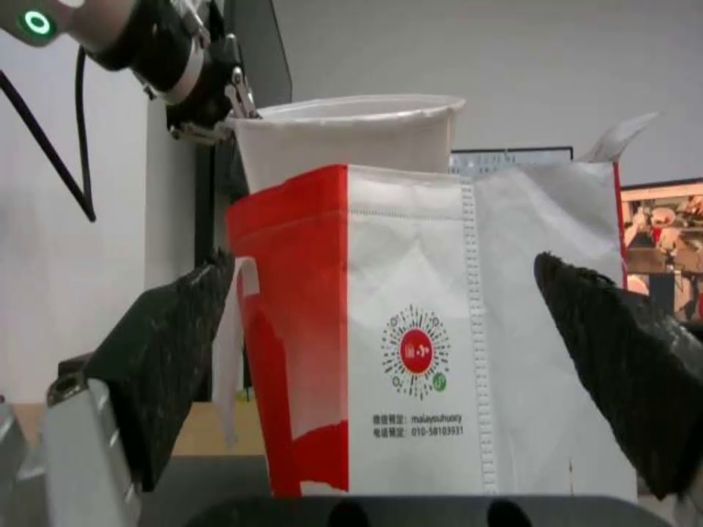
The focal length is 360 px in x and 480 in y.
how far is it the spot at pixel column 354, row 393 to the spot at pixel column 281, row 193
Answer in cm.
Between the spot at pixel column 354, row 393 and the spot at pixel column 281, row 193, the distance is 12.4 centimetres.
Checking: how far is the spot at pixel column 600, row 162 from my camera right now? Answer in cm.
Relative to the camera, the spot at pixel column 600, row 162 sits at a depth of 25.5 centimetres.
Along the viewing direction, how far away is the spot at pixel column 354, row 393? Answer in cm.
The depth of the spot at pixel column 354, row 393 is 22.7 centimetres.
